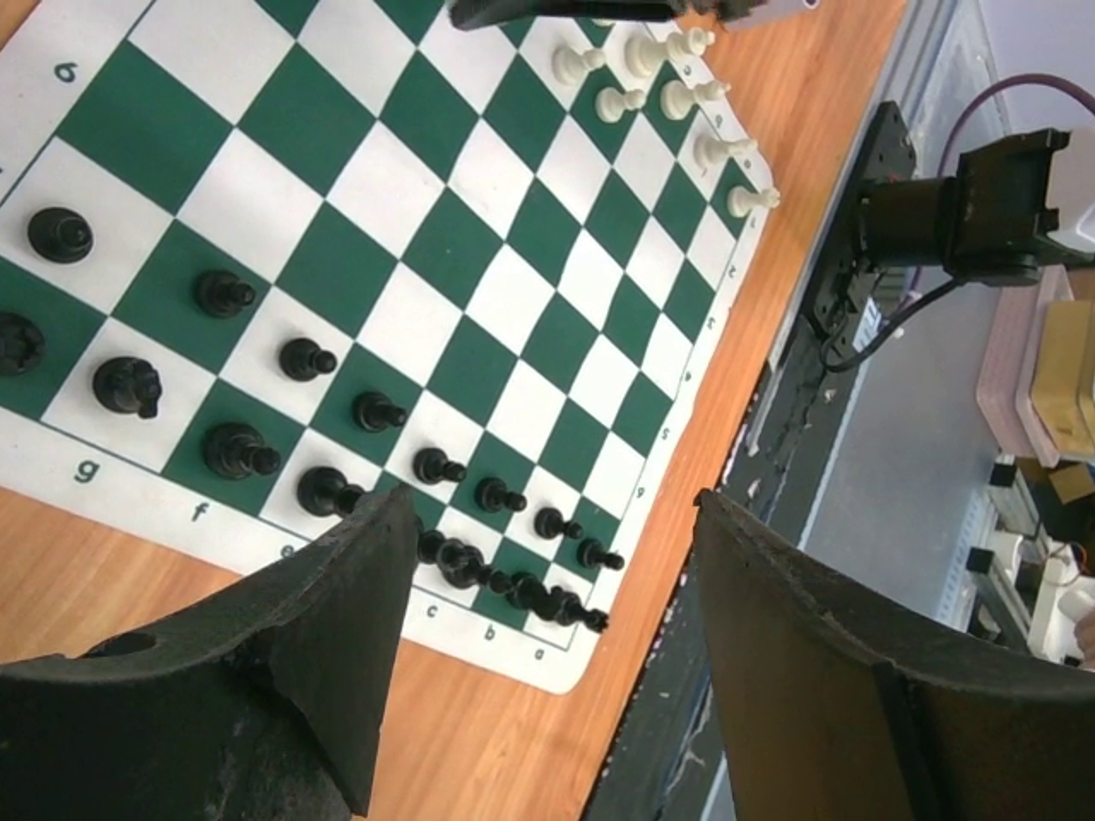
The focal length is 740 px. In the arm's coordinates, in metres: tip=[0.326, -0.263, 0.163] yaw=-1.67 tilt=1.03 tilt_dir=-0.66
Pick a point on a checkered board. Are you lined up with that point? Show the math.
Checkered board: at (401, 325)
Going straight down, the gripper lands at: (268, 437)
Gap right in the image ≈ 0.053 m
Gap up in the image ≈ 0.041 m
Image right, in the arm's axes = (cos(yaw), sin(yaw)) = (cos(-1.67), sin(-1.67)) = (-0.099, -0.995)
Image up, in the arm's axes = (-sin(yaw), cos(yaw)) = (0.995, -0.099)
Move = gap right × image right + gap up × image up = 0.053 × (-0.099, -0.995) + 0.041 × (0.995, -0.099) = (0.036, -0.057) m
New position = tip + move = (0.326, -0.263) + (0.036, -0.057) = (0.362, -0.320) m
Length of the move = √(0.036² + (-0.057)²) = 0.067 m
Lined up (within 0.02 m)? 0.067 ≥ 0.02, so no
